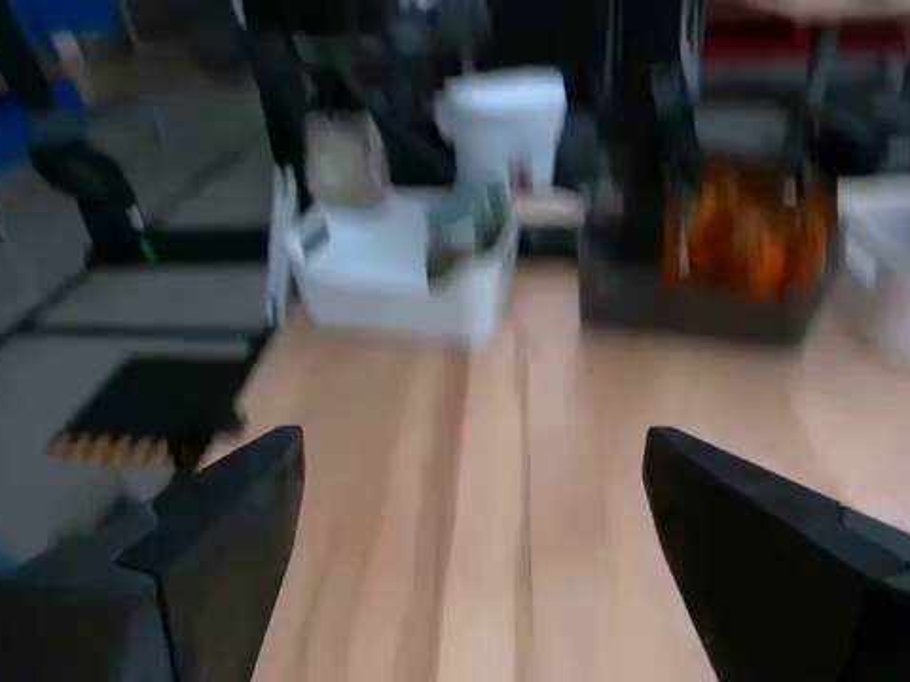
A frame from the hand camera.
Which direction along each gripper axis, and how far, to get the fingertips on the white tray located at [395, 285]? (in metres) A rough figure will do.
0.03 m to the left / 0.08 m down / 0.41 m forward
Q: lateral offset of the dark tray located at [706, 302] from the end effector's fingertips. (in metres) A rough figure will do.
0.22 m to the right
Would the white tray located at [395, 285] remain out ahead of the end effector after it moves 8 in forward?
yep
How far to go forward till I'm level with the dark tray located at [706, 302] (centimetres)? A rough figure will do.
37 cm
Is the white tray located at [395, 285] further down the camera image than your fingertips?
nope
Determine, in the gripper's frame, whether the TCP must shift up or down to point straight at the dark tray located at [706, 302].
down
